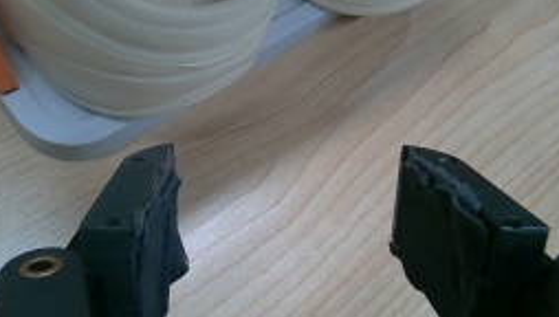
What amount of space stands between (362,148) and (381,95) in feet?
0.103

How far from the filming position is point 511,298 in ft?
0.256

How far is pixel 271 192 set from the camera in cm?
18.1

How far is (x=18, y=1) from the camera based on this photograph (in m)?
0.132

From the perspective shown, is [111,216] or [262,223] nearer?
[111,216]

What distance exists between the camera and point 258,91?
19.9 cm

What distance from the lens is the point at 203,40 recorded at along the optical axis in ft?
0.441

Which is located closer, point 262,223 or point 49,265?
point 49,265

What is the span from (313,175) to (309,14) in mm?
73

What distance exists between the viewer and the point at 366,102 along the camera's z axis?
0.215m

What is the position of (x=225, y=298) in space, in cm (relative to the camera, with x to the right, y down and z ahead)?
(-1.8, 4.7, 15.8)

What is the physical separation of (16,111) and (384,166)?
141mm

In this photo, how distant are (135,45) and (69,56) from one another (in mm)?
24

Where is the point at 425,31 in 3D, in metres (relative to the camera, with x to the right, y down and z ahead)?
(0.073, -0.063, 0.248)

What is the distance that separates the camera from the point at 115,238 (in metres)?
0.071

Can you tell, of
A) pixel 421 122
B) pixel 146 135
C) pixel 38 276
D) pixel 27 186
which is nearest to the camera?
pixel 38 276

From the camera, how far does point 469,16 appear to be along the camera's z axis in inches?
10.38

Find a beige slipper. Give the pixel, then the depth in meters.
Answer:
(137, 9), 0.122 meters
